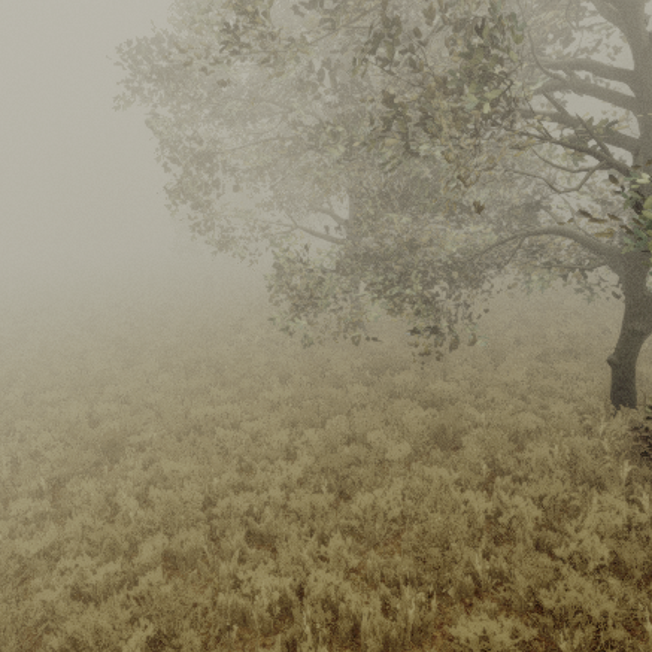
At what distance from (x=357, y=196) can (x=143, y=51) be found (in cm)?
747

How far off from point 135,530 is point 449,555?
4073mm

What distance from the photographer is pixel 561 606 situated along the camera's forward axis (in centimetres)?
559

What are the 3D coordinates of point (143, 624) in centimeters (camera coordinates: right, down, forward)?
(-193, 306, 520)

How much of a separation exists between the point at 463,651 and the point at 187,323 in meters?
16.9

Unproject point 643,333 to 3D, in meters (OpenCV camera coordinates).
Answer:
(5.68, 0.05, 9.43)

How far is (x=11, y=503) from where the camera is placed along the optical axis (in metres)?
7.81

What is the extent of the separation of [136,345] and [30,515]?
9.24 meters

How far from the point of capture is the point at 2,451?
31.3ft

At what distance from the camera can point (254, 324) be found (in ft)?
60.4

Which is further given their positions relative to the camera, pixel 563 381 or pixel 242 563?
pixel 563 381

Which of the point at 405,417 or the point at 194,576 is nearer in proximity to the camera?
the point at 194,576

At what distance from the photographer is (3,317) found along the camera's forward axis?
875 inches

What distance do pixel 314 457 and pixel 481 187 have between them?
8998mm

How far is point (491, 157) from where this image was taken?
640cm

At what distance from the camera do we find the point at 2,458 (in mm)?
9272

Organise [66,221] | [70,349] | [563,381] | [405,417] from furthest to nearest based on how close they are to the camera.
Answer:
[66,221]
[70,349]
[563,381]
[405,417]

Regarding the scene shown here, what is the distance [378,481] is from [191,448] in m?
3.68

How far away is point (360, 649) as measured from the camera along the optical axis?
5.71 metres

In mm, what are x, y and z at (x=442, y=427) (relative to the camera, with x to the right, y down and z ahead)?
(2168, 1875, 9806)

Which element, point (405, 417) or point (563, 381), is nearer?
point (405, 417)

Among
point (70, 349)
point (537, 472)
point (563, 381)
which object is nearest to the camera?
point (537, 472)
